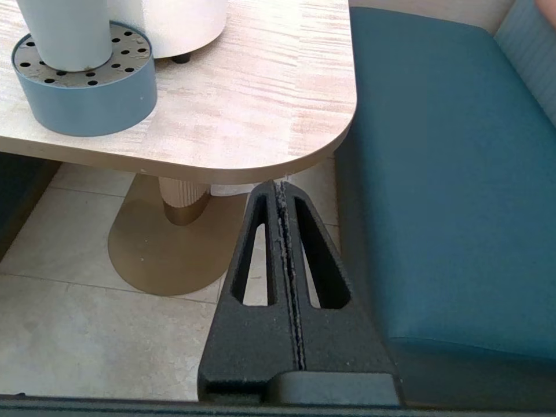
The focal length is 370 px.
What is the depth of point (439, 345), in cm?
59.0
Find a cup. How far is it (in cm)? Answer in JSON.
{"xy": [64, 31], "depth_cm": 29.0}
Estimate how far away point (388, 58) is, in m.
1.099
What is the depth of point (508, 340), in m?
0.583
